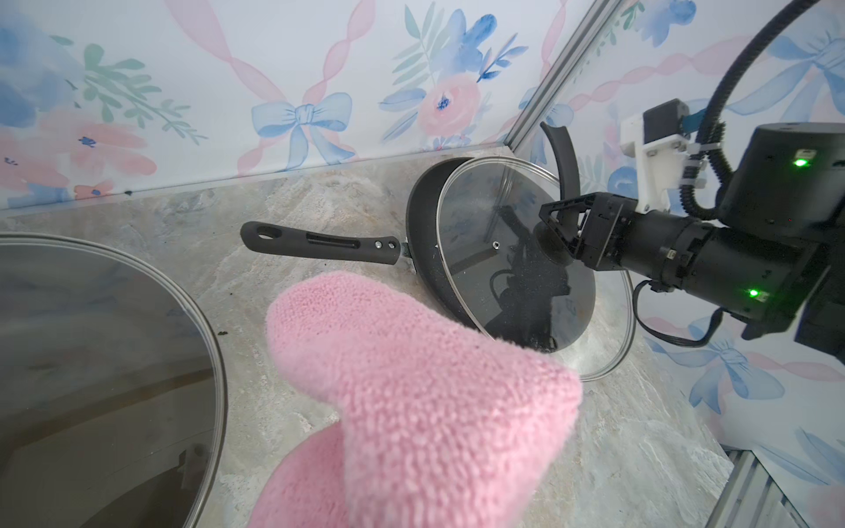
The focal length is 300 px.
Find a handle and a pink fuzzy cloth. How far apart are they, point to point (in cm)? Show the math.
Handle: pixel (271, 239), depth ≈ 28.0 cm
Pink fuzzy cloth: pixel (456, 408), depth ≈ 5.4 cm
Offset in the image plane ≈ 15.3 cm
Depth offset = 28.0 - 5.4 = 22.6 cm
Total distance = sqrt(offset in the image plane^2 + depth offset^2) = sqrt(15.3^2 + 22.6^2) = 27.3 cm
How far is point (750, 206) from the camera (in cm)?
20.9
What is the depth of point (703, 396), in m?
0.57
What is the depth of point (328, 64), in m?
0.39
